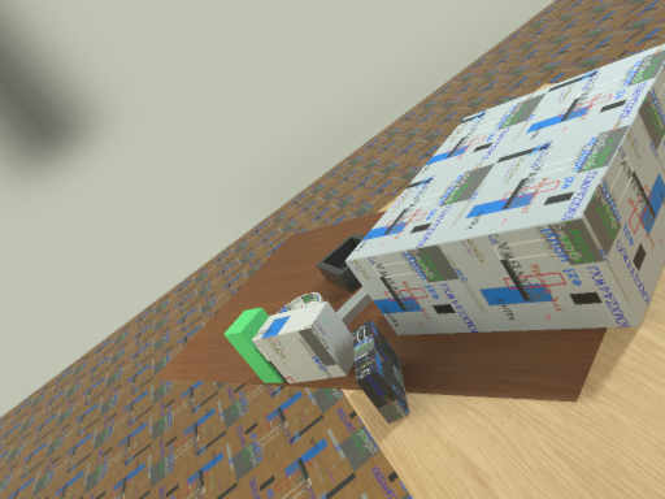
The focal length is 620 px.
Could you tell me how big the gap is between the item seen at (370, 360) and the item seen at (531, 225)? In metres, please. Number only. 0.032
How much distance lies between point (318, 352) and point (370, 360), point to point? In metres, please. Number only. 0.110
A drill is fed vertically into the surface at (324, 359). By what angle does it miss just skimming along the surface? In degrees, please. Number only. 0
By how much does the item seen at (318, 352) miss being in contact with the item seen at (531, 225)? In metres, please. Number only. 0.042
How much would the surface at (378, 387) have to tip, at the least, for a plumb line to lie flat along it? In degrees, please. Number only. 0
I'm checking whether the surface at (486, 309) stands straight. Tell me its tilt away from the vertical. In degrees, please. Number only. 0
